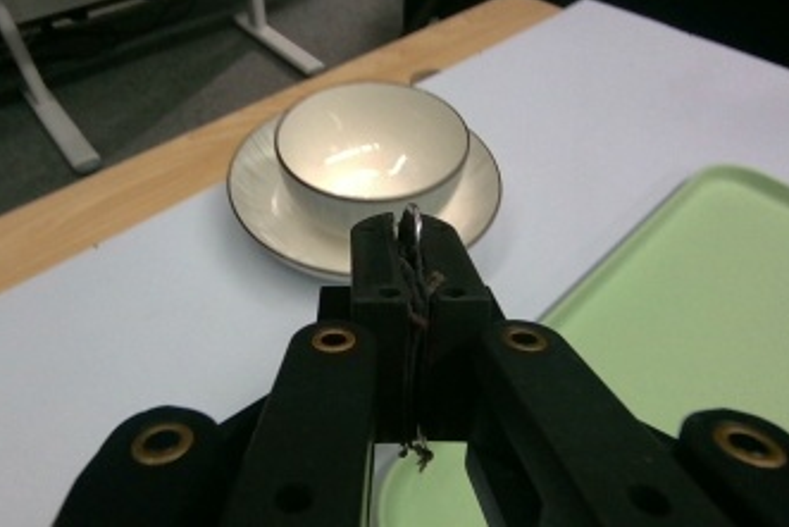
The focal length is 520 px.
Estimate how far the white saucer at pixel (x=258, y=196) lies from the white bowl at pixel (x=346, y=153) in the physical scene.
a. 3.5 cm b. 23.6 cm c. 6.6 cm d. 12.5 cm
c. 6.6 cm
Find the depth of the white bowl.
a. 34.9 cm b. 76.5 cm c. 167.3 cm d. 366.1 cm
a. 34.9 cm
